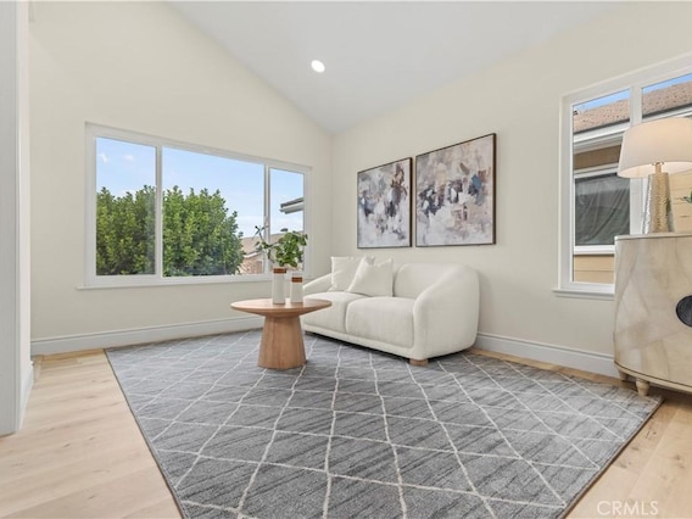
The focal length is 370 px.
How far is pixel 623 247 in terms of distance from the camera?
228cm

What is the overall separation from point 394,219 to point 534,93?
6.01ft

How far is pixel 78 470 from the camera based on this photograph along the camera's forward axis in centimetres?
146

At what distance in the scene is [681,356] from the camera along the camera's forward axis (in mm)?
1976

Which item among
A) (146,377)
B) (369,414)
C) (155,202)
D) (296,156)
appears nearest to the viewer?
(369,414)

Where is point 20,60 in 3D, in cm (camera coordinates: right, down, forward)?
(-170, -104, 194)

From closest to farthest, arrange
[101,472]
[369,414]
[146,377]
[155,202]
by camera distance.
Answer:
[101,472] < [369,414] < [146,377] < [155,202]

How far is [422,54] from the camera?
347 cm

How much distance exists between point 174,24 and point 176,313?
303 cm

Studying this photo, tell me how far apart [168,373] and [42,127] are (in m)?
2.42

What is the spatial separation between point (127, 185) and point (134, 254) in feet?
2.24

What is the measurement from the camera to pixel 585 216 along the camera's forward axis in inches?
114

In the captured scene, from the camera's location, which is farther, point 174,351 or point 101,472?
point 174,351

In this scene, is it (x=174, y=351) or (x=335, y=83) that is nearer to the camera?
(x=174, y=351)

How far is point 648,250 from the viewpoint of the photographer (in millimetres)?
2127

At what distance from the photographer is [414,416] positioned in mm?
1931

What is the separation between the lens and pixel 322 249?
5148mm

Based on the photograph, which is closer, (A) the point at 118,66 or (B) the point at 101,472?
(B) the point at 101,472

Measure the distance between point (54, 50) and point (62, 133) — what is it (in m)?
0.70

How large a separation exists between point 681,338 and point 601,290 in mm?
737

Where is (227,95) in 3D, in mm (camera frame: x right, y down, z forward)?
(-1364, -1881, 4258)

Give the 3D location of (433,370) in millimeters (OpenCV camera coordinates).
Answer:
(641, 820, 2729)

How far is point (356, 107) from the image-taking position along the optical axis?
14.8 feet
